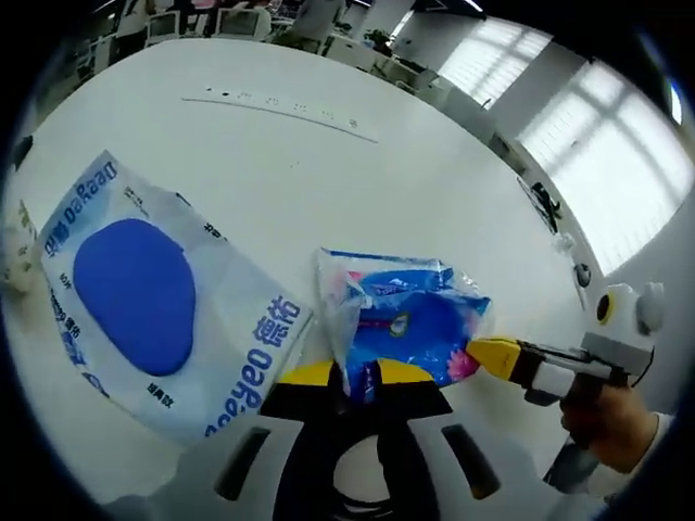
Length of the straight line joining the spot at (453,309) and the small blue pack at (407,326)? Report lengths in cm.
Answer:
Estimated: 4.3 cm.
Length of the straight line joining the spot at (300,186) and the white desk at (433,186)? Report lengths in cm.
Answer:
Estimated: 20.7 cm.
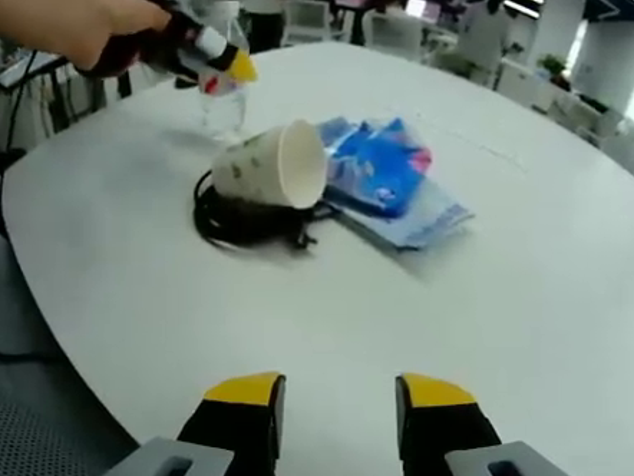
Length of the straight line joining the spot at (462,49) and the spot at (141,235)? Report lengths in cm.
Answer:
Estimated: 289.1 cm.
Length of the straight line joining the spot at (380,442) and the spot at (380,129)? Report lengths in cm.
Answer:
Estimated: 31.3 cm.
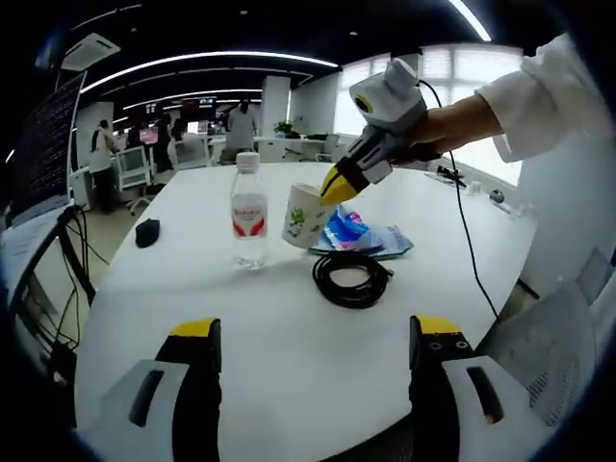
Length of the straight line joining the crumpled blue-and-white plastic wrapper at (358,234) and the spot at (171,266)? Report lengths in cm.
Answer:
Estimated: 34.6 cm.
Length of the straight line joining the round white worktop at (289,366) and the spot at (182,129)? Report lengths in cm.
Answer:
Estimated: 272.7 cm.
